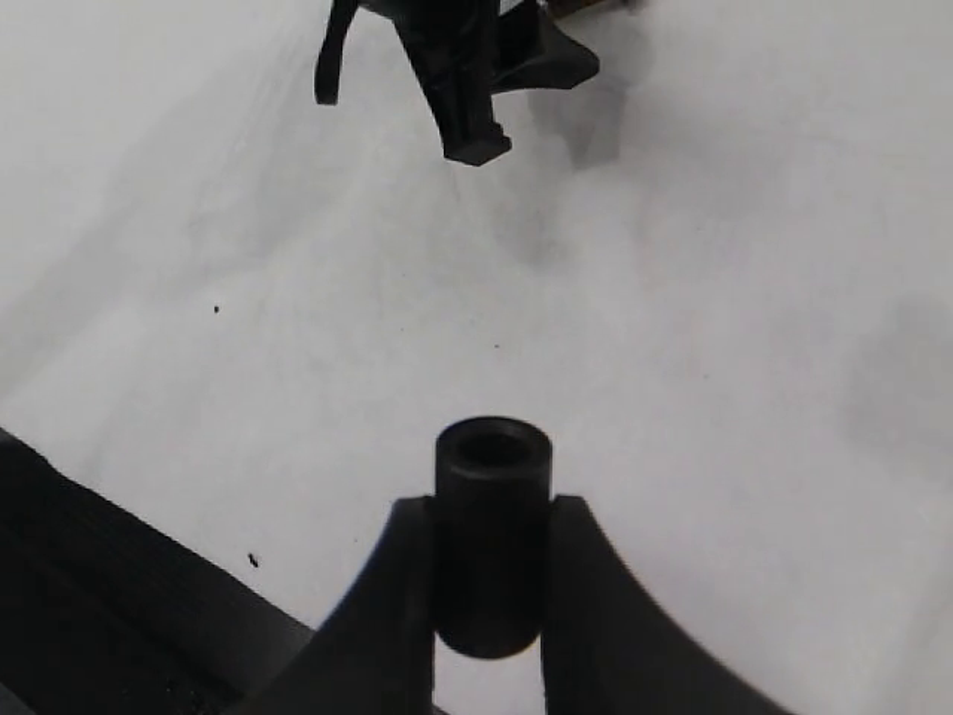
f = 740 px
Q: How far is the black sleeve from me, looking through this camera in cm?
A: 10.2 cm
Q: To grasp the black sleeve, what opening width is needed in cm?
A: 1.6 cm
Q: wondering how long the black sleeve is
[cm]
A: 3.5 cm
